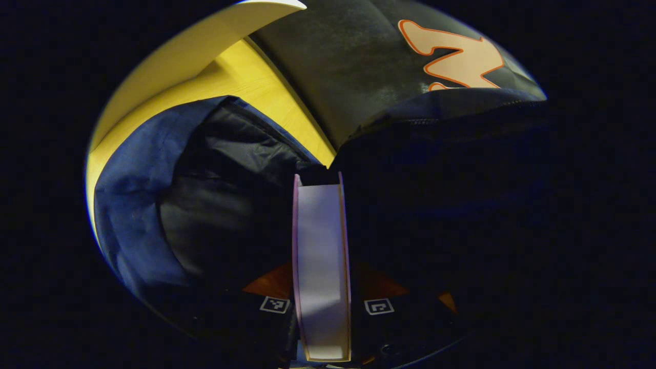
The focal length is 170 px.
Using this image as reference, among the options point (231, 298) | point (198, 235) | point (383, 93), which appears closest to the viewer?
point (231, 298)

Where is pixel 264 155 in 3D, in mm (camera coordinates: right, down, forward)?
(-60, -35, 145)

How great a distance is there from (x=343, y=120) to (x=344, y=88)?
10.4 centimetres

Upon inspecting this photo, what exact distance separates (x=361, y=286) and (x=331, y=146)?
48.8 cm

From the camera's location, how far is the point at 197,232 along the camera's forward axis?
9.7cm

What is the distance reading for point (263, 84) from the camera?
0.253m

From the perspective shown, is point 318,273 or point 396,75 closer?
point 318,273

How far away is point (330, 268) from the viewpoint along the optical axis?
8.1 centimetres

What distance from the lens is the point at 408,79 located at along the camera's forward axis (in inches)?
10.02

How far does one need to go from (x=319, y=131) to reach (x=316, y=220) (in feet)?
1.356

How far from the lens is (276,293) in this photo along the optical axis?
73 mm

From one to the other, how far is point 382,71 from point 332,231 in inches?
14.81

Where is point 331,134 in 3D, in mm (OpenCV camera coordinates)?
(9, -183, 468)

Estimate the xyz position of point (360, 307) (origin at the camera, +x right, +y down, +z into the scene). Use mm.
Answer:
(17, 72, 64)

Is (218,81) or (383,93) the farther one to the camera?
(383,93)

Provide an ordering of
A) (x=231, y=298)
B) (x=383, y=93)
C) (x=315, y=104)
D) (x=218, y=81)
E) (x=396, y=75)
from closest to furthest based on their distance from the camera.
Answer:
(x=231, y=298) < (x=218, y=81) < (x=396, y=75) < (x=383, y=93) < (x=315, y=104)

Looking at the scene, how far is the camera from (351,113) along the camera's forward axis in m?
0.381

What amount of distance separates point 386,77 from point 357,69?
0.218ft

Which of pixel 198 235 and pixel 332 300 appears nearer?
pixel 332 300

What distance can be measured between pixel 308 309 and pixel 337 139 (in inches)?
19.03

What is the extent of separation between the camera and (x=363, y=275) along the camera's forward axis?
0.091 m

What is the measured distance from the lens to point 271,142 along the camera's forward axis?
0.472 feet

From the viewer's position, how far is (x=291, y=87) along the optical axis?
34.9 centimetres
